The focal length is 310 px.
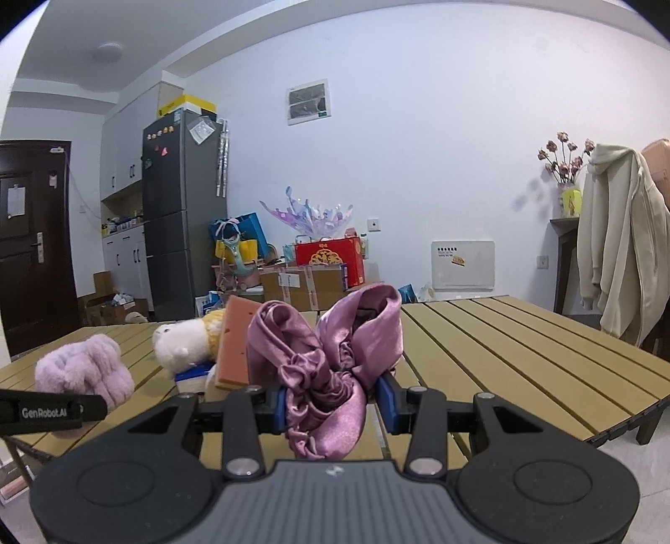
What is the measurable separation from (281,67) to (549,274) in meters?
2.658

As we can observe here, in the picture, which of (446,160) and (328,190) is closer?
(446,160)

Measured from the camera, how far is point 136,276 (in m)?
2.687

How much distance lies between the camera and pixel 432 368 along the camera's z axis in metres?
0.360

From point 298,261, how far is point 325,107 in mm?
1259

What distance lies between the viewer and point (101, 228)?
2.812 meters

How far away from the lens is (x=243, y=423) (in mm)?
74

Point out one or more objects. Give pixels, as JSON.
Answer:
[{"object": "hanging coat", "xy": [620, 255]}, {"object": "pink satin scrunchie", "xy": [327, 356]}]

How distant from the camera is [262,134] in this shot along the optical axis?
2.257 metres

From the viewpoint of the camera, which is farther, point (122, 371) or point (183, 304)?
point (183, 304)

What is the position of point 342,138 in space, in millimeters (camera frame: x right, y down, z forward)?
(37, -1203, 2067)

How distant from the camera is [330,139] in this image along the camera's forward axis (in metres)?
2.096

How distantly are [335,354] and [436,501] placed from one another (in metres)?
0.090

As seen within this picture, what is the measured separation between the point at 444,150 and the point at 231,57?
2.194m

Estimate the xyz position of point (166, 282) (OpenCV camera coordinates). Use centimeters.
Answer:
(-134.0, -15.2, 218.9)

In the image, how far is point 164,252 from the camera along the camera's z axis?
2.138 metres

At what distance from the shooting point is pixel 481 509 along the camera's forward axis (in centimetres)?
4.0

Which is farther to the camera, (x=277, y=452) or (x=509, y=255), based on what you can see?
(x=509, y=255)
